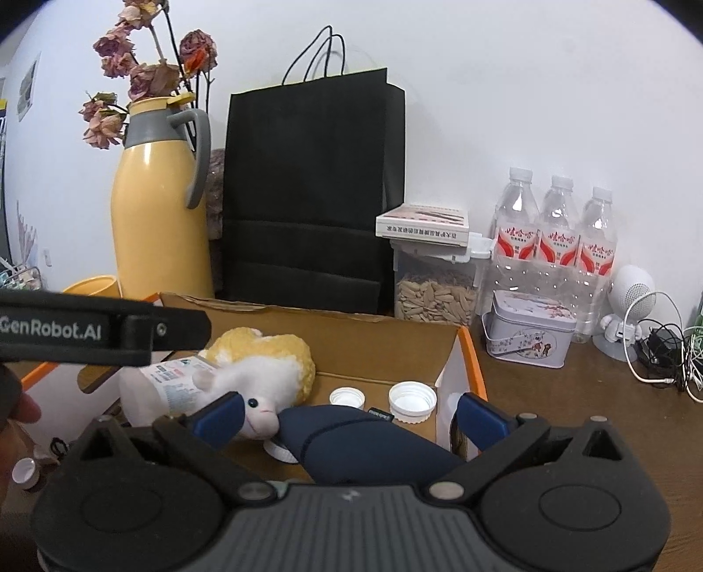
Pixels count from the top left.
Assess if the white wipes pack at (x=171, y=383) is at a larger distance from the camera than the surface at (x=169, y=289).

nope

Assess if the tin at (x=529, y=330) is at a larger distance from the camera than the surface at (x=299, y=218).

nope

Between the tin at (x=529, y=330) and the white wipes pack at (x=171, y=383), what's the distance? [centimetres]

roughly 35.1 cm

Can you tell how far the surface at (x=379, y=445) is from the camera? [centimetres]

I'd estimate 15.1 cm.

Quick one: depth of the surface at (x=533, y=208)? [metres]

The depth is 0.367 m.

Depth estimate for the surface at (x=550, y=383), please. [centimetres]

It's 30.9 cm away.

